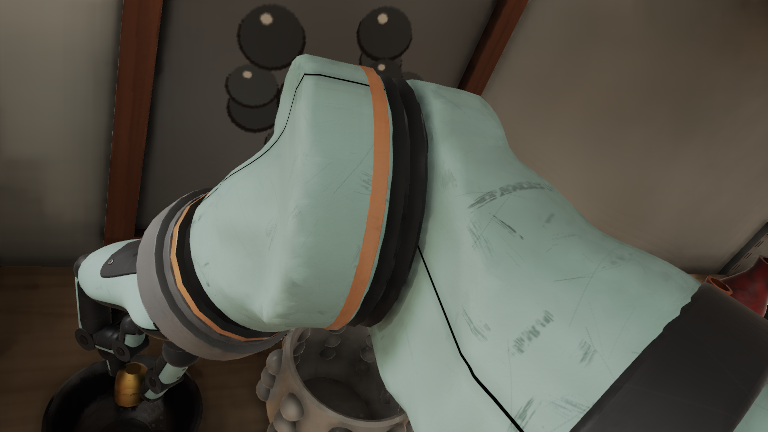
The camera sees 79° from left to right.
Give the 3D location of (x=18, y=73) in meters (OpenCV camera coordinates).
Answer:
(-0.245, -0.095, 0.314)

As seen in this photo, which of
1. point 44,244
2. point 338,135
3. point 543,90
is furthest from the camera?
point 543,90

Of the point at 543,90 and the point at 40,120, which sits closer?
the point at 40,120

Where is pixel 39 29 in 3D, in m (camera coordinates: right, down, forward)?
(-0.223, -0.121, 0.303)

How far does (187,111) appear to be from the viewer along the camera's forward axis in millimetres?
364

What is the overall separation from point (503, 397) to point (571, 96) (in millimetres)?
503

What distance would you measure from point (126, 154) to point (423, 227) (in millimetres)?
320

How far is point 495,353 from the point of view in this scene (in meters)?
0.084

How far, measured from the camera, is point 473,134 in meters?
0.118

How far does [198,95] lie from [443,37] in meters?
0.210

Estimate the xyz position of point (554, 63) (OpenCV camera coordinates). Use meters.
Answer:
(0.175, -0.157, 0.481)

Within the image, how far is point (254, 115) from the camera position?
387 millimetres

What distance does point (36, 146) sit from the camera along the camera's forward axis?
1.134ft

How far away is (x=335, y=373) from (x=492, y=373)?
336mm

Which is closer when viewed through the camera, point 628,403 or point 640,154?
point 628,403

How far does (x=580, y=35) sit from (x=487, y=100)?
11.2cm

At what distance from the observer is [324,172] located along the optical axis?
0.101m

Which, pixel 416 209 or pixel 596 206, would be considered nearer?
pixel 416 209

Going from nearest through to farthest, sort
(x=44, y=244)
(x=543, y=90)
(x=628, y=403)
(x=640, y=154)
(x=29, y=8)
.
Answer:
(x=628, y=403), (x=29, y=8), (x=44, y=244), (x=543, y=90), (x=640, y=154)

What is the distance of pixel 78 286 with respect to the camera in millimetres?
228

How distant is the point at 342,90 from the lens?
11.1 cm

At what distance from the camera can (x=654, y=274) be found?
3.40 inches

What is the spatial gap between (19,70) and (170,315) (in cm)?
27.0
